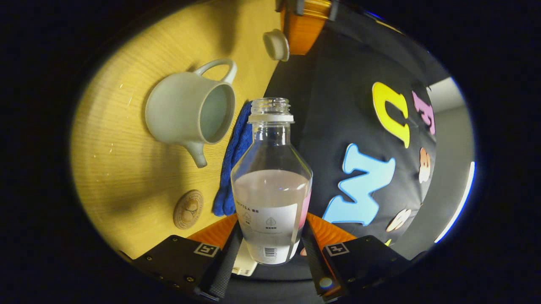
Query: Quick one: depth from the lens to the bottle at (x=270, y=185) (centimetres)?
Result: 7.9 centimeters.
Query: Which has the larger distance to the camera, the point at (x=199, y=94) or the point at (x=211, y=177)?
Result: The point at (x=211, y=177).
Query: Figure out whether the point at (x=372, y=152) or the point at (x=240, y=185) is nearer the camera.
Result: The point at (x=240, y=185).
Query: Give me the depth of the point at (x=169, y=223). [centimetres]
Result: 14.3 centimeters.
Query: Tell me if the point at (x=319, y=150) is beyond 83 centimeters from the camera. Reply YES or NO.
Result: NO.
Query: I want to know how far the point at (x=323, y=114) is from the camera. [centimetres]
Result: 43.3 centimeters.
